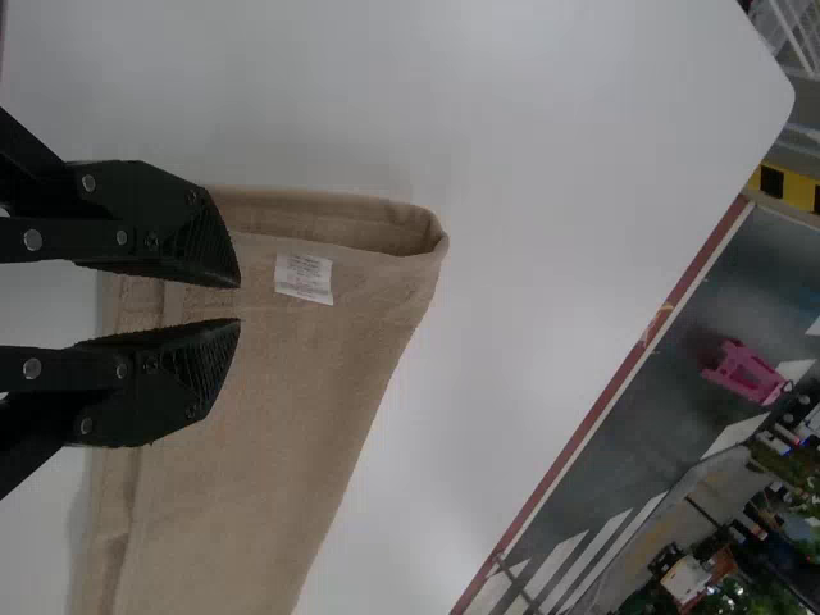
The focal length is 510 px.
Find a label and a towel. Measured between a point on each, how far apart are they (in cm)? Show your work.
Label: pixel (304, 277), depth ≈ 26.1 cm
Towel: pixel (296, 372), depth ≈ 31.2 cm
Gap across the image ≈ 5.8 cm
Depth gap = 31.2 - 26.1 = 5.1 cm
Distance = √(gap across the image² + depth gap²) = √(5.8² + 5.1²) = 7.7 cm
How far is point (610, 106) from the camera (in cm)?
34.1
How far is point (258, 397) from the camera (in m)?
0.310
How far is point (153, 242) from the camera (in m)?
0.154
